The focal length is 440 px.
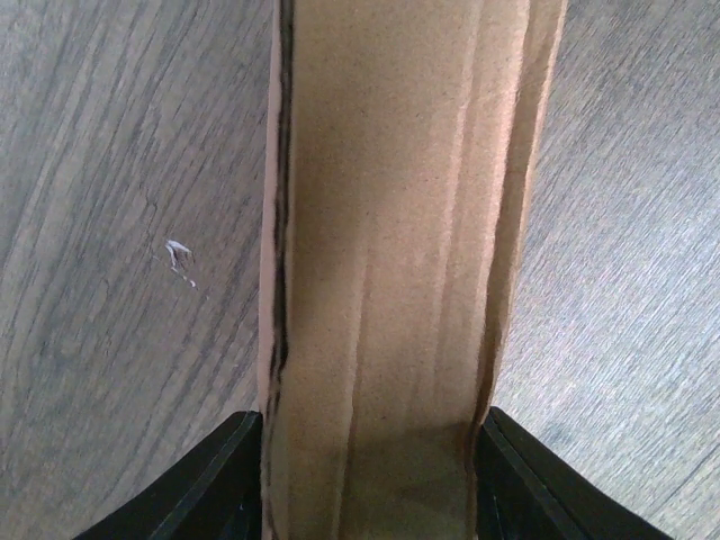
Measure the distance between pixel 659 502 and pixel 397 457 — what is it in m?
0.14

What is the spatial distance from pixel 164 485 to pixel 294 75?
67 mm

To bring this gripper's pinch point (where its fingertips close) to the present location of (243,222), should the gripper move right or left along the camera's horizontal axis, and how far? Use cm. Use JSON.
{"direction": "left", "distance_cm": 5.2}

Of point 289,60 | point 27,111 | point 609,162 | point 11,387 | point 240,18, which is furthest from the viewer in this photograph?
point 11,387

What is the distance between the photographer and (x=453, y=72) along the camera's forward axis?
0.08 meters

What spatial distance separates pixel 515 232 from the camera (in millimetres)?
80

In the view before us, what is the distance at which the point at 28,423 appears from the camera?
22.5 centimetres

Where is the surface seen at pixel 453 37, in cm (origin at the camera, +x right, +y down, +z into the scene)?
(1.5, -4.1, 7.6)

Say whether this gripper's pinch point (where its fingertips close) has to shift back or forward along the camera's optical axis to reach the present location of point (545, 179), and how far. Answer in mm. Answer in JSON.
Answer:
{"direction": "forward", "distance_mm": 65}

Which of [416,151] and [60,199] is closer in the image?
[416,151]

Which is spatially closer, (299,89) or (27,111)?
(299,89)

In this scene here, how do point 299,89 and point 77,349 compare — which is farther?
point 77,349

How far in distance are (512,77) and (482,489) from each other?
0.249ft

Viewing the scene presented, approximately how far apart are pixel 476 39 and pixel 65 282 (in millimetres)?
215

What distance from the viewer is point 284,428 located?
0.270ft

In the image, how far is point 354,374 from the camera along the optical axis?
0.08m

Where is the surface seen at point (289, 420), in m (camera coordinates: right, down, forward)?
(-0.014, 0.027, 0.082)

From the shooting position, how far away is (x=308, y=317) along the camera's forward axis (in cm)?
8.0

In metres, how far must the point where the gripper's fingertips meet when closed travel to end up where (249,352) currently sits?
0.11

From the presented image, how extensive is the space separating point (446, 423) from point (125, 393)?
184 mm

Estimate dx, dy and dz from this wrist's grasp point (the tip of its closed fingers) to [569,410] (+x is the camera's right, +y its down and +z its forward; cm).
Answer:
(7.8, 1.8, 7.3)

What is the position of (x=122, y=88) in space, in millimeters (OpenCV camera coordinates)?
(-106, -81, 190)

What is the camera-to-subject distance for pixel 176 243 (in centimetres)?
19.4

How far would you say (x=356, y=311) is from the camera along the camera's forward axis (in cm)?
8.0

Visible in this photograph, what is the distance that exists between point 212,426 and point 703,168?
22.1 centimetres

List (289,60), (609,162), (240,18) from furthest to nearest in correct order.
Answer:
(240,18) → (609,162) → (289,60)

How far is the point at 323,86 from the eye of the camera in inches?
2.97
